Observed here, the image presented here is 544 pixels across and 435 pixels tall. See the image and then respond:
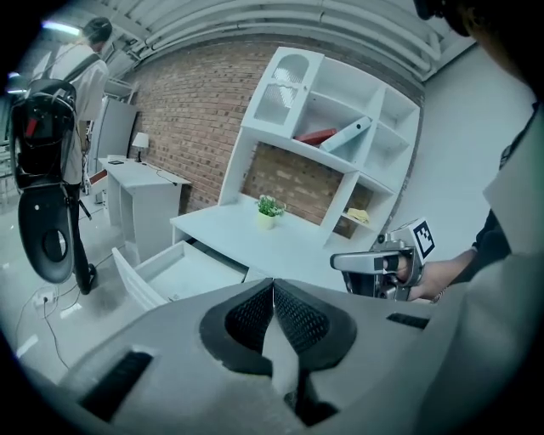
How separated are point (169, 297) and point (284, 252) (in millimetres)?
504

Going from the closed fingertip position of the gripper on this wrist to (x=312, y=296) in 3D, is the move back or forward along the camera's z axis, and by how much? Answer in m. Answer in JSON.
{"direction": "back", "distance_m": 0.040}

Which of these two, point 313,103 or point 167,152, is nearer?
point 313,103

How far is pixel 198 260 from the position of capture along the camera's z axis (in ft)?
1.783

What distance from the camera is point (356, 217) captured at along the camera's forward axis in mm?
679

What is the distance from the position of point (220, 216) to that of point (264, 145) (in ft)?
2.146

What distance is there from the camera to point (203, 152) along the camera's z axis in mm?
1060

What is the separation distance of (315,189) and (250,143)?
0.595 metres

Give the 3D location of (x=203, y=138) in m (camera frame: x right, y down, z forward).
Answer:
(-0.644, -0.733, 1.026)

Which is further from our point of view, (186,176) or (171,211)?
(186,176)

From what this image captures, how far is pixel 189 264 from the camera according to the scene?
0.527 metres

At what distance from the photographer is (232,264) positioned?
0.637 meters

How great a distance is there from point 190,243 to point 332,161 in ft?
3.043

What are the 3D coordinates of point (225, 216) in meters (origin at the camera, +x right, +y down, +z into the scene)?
(-0.261, 0.005, 0.705)

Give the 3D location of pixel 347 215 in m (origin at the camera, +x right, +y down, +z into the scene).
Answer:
(0.432, 0.000, 0.676)

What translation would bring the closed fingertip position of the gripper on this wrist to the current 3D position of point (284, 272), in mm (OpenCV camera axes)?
(38, 157, 340)

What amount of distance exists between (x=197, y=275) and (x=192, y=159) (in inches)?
44.07

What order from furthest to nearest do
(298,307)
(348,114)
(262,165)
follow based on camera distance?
(262,165) → (348,114) → (298,307)

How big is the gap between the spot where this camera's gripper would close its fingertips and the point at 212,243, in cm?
41.2

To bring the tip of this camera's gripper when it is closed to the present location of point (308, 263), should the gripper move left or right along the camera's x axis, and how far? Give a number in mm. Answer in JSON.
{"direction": "right", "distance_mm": 163}

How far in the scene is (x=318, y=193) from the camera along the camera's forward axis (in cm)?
95.6

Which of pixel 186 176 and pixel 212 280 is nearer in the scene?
pixel 212 280

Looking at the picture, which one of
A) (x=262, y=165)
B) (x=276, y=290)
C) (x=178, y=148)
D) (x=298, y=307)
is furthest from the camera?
(x=178, y=148)

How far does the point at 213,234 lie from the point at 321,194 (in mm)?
808

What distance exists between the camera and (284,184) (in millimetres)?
992

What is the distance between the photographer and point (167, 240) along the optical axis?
3.565 feet

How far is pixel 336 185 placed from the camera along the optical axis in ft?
2.999
